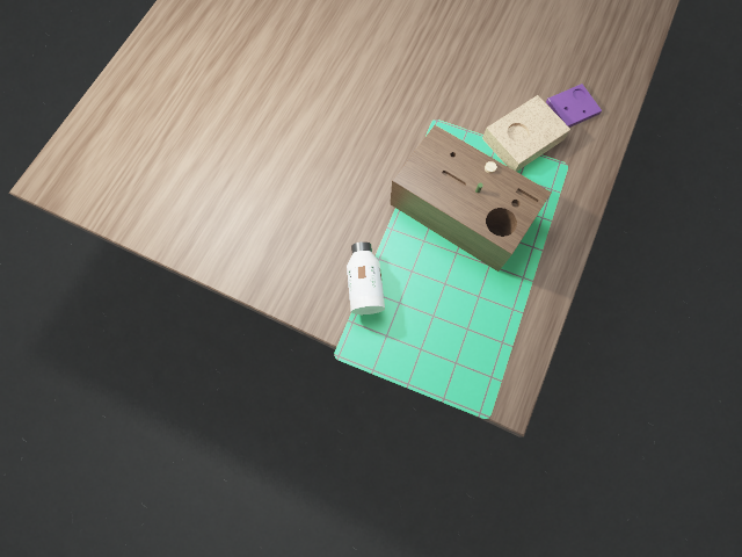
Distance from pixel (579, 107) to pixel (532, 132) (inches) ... 4.4
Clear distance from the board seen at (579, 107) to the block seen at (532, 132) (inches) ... 0.6
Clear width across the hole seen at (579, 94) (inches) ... 0.9
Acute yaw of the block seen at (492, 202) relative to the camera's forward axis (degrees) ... 56
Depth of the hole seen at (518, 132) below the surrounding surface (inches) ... 0.3
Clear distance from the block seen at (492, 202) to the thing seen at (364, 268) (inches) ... 3.2
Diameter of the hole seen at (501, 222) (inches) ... 1.7
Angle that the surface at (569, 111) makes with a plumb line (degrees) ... 88
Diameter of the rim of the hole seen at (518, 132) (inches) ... 1.4
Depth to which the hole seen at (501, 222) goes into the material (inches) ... 2.8
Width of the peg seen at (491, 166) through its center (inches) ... 0.6
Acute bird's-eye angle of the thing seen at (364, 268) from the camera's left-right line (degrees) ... 84
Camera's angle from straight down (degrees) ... 18
